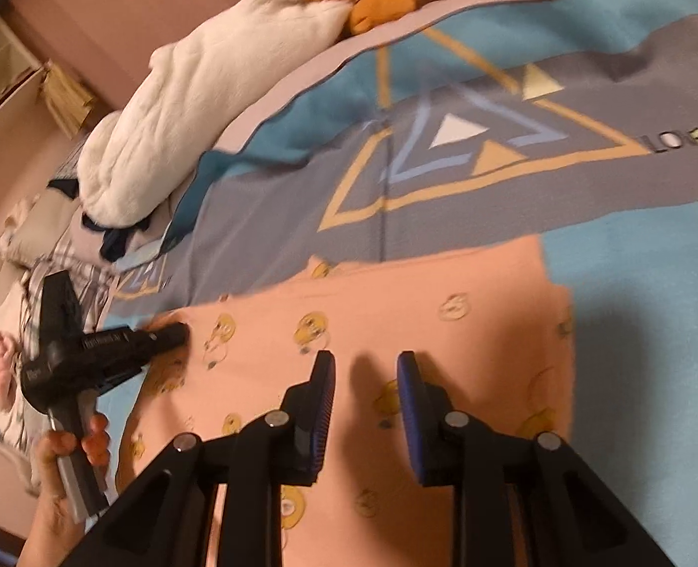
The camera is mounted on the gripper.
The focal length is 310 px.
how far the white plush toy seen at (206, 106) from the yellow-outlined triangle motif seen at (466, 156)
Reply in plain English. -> ~11.9 inches
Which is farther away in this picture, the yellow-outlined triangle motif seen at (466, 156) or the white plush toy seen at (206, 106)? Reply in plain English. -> The farther one is the white plush toy.
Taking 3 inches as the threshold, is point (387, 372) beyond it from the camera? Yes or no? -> Yes
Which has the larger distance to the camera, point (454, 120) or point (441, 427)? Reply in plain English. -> Probably point (454, 120).
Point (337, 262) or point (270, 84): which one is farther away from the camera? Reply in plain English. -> Point (270, 84), by depth.
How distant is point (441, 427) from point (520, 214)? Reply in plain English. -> My estimate is 4.4 inches.
